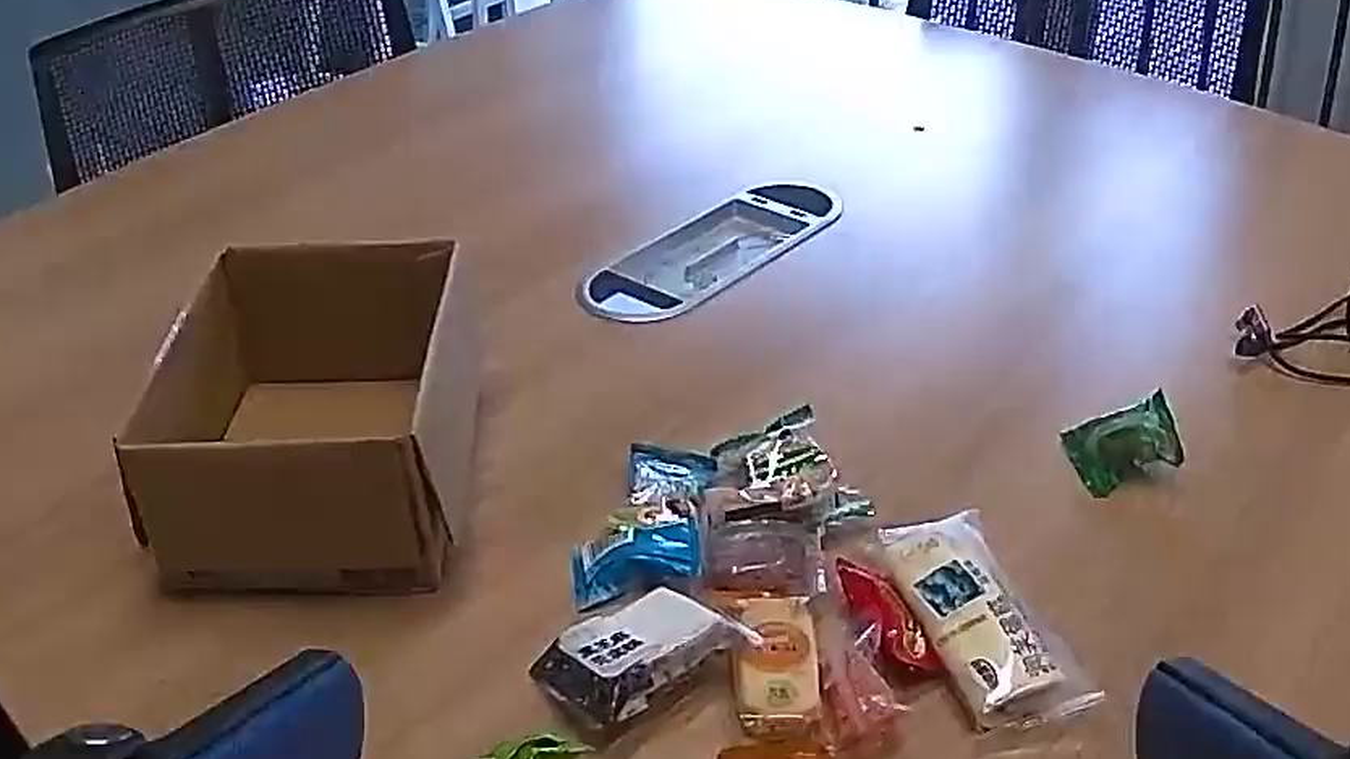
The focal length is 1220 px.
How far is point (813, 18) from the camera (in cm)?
134.9
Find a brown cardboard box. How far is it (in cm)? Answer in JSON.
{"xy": [293, 447], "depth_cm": 52.2}
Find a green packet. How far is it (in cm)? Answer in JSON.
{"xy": [1112, 447], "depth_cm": 65.2}
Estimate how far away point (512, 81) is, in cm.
119.8
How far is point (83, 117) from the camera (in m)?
1.14
